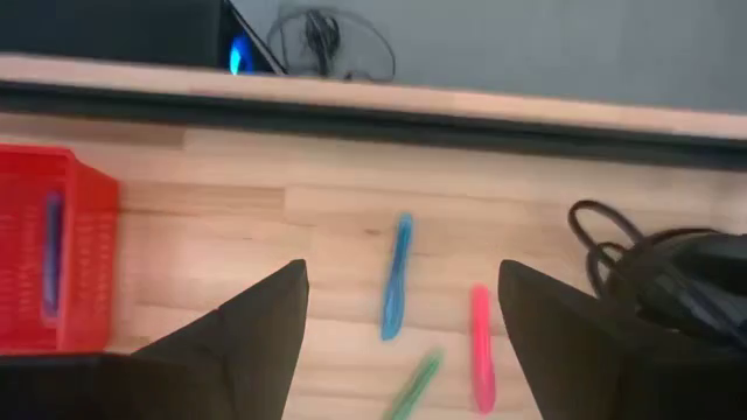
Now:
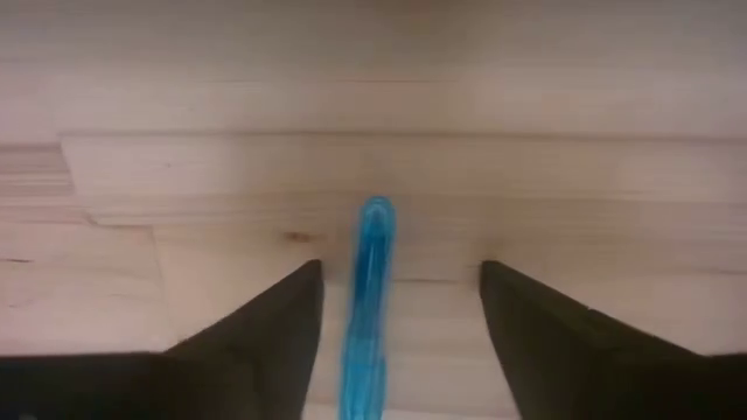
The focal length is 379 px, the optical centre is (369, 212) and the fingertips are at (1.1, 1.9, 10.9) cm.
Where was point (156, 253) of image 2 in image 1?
[310, 237]
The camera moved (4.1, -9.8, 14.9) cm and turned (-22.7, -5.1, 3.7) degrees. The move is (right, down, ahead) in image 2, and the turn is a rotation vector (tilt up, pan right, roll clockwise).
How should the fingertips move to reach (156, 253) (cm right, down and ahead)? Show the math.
Match in image 1: (310, 237)
Lens distortion: small
Corrected for the turn = (310, 237) rotated by (22.7, 5.1, -3.7) degrees = (339, 86)
Disparity in x = 339 - 156 = 183 px
Pixels from centre = 339 - 369 = -30 px
Depth = (focal length × move right - pixels from centre × move ahead) / disparity = (379 × 4.1 - (-30) × 14.9) / 183 = (1553.9 - (-447)) / 183 = 2000.9 / 183 = 10.9 cm
Right of the camera = (x - centre x) × depth / focal length = (156 - 369) × 10.9 / 379 = -6.1 cm
Down from the camera = (y - centre y) × depth / focal length = (253 - 212) × 10.9 / 379 = 1.2 cm
Offset = (right, down, depth) - fingertips = (-6.1, 1.2, 10.9) - (1.1, 1.9, 10.9) = (-7.2, -0.7, 0.0) cm
Between the fingers? no
